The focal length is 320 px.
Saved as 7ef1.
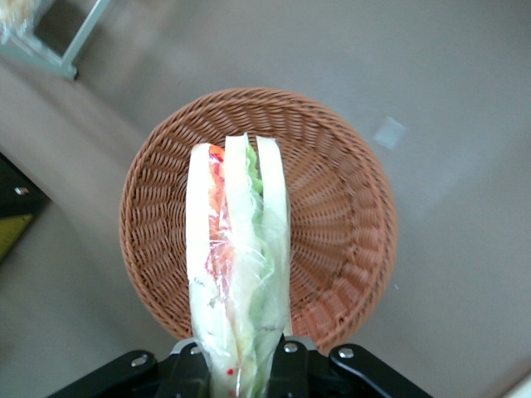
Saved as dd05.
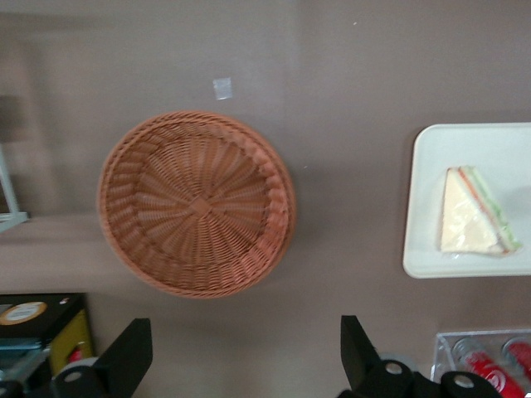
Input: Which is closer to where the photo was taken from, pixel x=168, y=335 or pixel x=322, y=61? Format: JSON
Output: {"value": "pixel x=322, y=61"}
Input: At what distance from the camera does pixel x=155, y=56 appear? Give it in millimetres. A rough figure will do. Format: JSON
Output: {"value_mm": 478}
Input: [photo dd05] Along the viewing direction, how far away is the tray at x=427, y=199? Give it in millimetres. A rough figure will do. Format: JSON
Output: {"value_mm": 537}
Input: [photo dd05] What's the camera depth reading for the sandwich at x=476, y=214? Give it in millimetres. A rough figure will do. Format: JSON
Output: {"value_mm": 545}
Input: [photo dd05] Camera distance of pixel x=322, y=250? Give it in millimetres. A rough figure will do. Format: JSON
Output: {"value_mm": 562}
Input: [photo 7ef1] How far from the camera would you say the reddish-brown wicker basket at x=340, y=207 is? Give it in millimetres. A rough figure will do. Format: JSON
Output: {"value_mm": 363}
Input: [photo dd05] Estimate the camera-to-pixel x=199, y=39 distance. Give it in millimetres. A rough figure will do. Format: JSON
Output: {"value_mm": 473}
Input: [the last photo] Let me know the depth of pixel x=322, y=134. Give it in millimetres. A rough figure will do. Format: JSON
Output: {"value_mm": 510}
